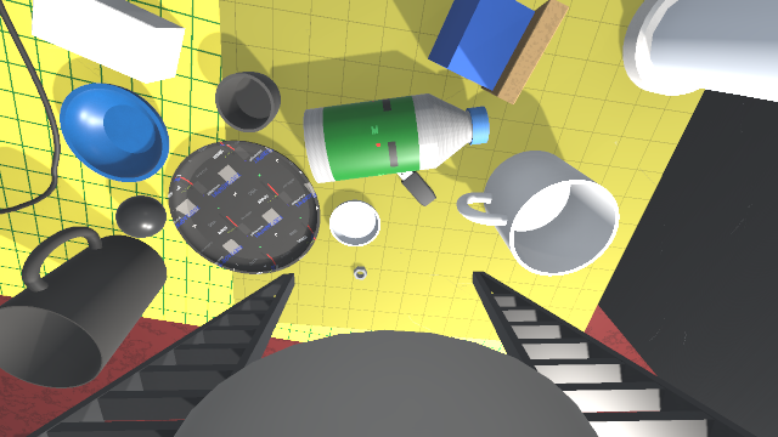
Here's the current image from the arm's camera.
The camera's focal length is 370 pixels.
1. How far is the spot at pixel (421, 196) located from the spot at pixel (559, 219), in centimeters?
14.4cm
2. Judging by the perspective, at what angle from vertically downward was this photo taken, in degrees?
27 deg
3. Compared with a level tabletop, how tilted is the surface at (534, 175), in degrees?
90 deg
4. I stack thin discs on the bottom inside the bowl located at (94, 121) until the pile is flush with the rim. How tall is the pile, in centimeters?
2.1cm
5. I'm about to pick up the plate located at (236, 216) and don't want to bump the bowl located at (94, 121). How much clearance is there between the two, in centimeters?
1.0cm
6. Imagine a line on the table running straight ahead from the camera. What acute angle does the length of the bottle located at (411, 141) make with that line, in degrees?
88 deg
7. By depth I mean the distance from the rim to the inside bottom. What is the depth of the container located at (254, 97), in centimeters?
3.3cm
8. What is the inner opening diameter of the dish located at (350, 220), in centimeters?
4.7cm
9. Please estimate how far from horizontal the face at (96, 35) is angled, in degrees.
0 deg
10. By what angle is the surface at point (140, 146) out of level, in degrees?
1 deg
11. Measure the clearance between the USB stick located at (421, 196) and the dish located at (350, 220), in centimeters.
3.7cm
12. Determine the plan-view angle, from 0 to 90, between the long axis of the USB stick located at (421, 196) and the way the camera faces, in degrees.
35 deg
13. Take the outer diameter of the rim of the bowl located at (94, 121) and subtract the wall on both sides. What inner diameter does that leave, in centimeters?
7.5cm
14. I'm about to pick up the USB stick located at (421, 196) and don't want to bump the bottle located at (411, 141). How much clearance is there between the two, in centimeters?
1.1cm
